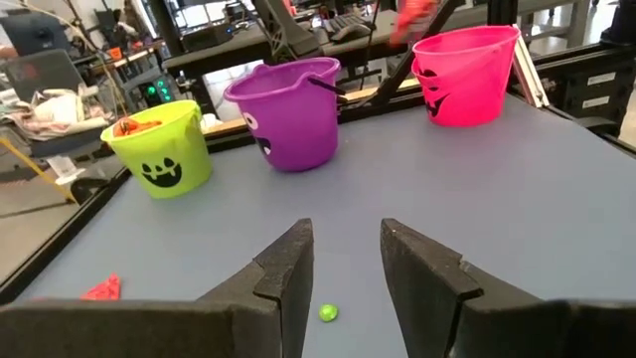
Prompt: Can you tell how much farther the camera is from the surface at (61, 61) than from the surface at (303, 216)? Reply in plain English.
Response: 2288 mm.

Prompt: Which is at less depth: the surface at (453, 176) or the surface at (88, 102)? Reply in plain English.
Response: It looks like the surface at (453, 176) is nearer.

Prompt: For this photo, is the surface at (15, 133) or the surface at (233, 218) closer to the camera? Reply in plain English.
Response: The nearer one is the surface at (233, 218).

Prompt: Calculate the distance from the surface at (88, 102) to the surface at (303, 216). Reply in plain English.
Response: About 3045 mm apart.

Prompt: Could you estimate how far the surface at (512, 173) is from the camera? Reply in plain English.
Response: I'd estimate 365 mm.

